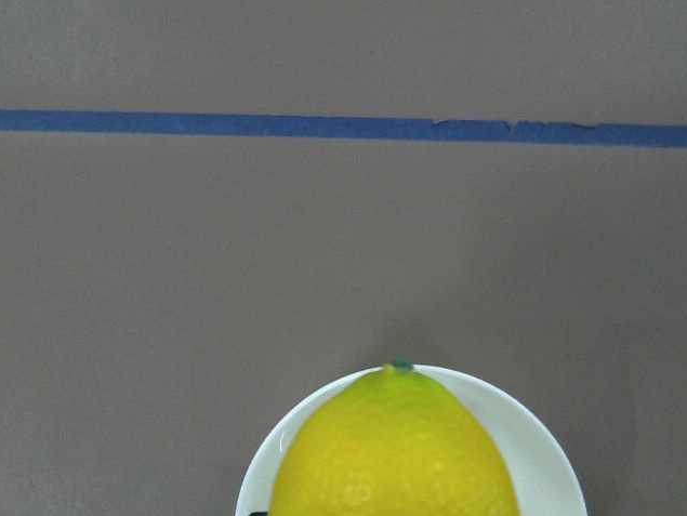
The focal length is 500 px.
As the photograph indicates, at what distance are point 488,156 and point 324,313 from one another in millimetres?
99

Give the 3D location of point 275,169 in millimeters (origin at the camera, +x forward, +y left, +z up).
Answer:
(225, 30, 40)

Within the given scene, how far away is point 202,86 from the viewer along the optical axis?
22.8cm

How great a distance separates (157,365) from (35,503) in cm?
8.6

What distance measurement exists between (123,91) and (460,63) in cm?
15.2

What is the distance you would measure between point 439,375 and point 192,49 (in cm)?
17.9

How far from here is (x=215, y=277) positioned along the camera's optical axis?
0.225 meters

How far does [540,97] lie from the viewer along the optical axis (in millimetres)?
219

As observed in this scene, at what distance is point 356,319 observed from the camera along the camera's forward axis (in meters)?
0.221

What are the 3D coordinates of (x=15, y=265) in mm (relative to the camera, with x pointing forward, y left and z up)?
(232, 151, -4)

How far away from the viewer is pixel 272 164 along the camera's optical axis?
22.5cm

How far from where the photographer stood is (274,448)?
18.5cm

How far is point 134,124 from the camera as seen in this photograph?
0.230 metres

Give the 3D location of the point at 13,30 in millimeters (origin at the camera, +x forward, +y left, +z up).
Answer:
(235, 155, 107)

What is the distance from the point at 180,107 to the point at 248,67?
1.41 inches

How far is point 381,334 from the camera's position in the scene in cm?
22.0

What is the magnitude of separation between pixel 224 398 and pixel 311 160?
0.113 metres

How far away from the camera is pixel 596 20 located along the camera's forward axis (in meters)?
0.218
